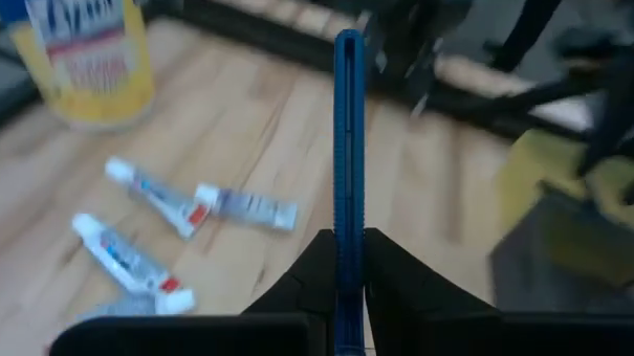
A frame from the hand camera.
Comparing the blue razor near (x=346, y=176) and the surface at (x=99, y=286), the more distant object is the surface at (x=99, y=286).
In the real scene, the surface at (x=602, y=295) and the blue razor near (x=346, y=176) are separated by 41.7 cm, point to point.
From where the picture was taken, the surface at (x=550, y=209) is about 31.6 cm away.
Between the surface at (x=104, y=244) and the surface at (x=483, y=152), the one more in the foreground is the surface at (x=104, y=244).
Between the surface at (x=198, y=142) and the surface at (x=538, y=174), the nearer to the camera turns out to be the surface at (x=198, y=142).
